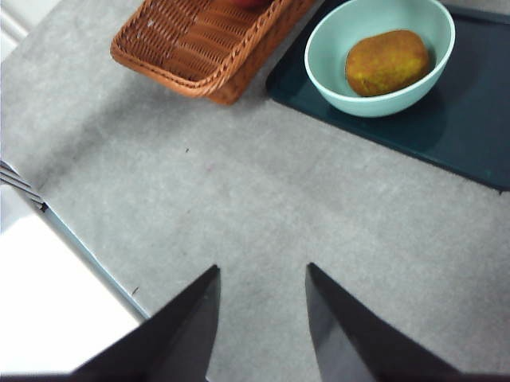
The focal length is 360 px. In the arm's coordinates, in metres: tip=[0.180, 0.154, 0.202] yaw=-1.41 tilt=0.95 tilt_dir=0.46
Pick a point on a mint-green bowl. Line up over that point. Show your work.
Mint-green bowl: at (335, 48)
Where the gripper would land: (353, 342)
Error right in the picture ~ 0.021 m, ignoring height (the point only appears left of the landing spot because of the viewpoint)
Error up in the picture ~ 0.259 m
Picture right, in the arm's axes = (cos(yaw), sin(yaw)) = (cos(-1.41), sin(-1.41)) = (0.160, -0.987)
Picture up, in the arm's axes = (-sin(yaw), cos(yaw)) = (0.987, 0.160)
Move = error right * picture right + error up * picture up = 0.021 * (0.160, -0.987) + 0.259 * (0.987, 0.160) = (0.259, 0.021) m
Target = tip + move = (0.180, 0.154) + (0.259, 0.021) = (0.439, 0.175) m
Distance to move = sqrt(0.259**2 + 0.021**2) = 0.260 m
Lined up before moving (within 0.02 m)? 0.260 >= 0.02, so no
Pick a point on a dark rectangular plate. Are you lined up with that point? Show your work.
Dark rectangular plate: at (470, 119)
Where the gripper would land: (353, 342)
Error right in the picture ~ 0.118 m
Error up in the picture ~ 0.168 m
Picture right, in the arm's axes = (cos(yaw), sin(yaw)) = (cos(-1.41), sin(-1.41)) = (0.160, -0.987)
Picture up, in the arm's axes = (-sin(yaw), cos(yaw)) = (0.987, 0.160)
Move = error right * picture right + error up * picture up = 0.118 * (0.160, -0.987) + 0.168 * (0.987, 0.160) = (0.185, -0.090) m
Target = tip + move = (0.180, 0.154) + (0.185, -0.090) = (0.365, 0.064) m
Distance to move = sqrt(0.185**2 + (-0.090)**2) = 0.206 m
Lined up (within 0.02 m)? 0.206 >= 0.02, so no
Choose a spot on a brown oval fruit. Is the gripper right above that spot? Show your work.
Brown oval fruit: at (386, 63)
Where the gripper would land: (353, 342)
Error right in the picture ~ 0.062 m
Error up in the picture ~ 0.208 m
Picture right, in the arm's axes = (cos(yaw), sin(yaw)) = (cos(-1.41), sin(-1.41)) = (0.160, -0.987)
Picture up, in the arm's axes = (-sin(yaw), cos(yaw)) = (0.987, 0.160)
Move = error right * picture right + error up * picture up = 0.062 * (0.160, -0.987) + 0.208 * (0.987, 0.160) = (0.215, -0.028) m
Target = tip + move = (0.180, 0.154) + (0.215, -0.028) = (0.395, 0.126) m
Distance to move = sqrt(0.215**2 + (-0.028)**2) = 0.217 m
Lined up (within 0.02 m)? 0.217 >= 0.02, so no
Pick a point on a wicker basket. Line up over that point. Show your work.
Wicker basket: at (200, 40)
Where the gripper would land: (353, 342)
Error right in the picture ~ -0.145 m
Error up in the picture ~ 0.359 m
Picture right, in the arm's axes = (cos(yaw), sin(yaw)) = (cos(-1.41), sin(-1.41)) = (0.160, -0.987)
Picture up, in the arm's axes = (-sin(yaw), cos(yaw)) = (0.987, 0.160)
Move = error right * picture right + error up * picture up = -0.145 * (0.160, -0.987) + 0.359 * (0.987, 0.160) = (0.331, 0.201) m
Target = tip + move = (0.180, 0.154) + (0.331, 0.201) = (0.511, 0.355) m
Distance to move = sqrt(0.331**2 + 0.201**2) = 0.387 m
Lined up before moving (within 0.02 m)? 0.387 >= 0.02, so no
